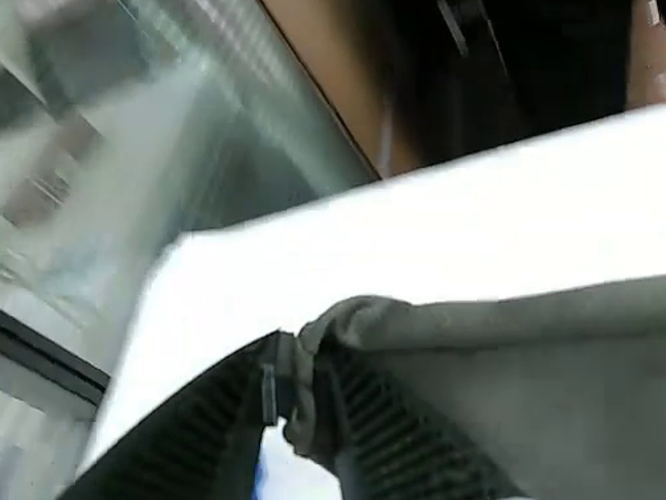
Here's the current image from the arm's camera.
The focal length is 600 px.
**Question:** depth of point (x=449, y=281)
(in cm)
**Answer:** About 48.0 cm.

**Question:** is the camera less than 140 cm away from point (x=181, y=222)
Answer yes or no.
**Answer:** Yes.

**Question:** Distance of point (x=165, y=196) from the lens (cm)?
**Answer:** About 86.0 cm.

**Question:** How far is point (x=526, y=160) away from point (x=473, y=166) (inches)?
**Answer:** About 1.9 in.

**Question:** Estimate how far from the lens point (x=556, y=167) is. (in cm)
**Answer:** About 50.2 cm.

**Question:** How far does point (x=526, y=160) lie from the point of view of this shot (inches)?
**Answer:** About 20.6 in.

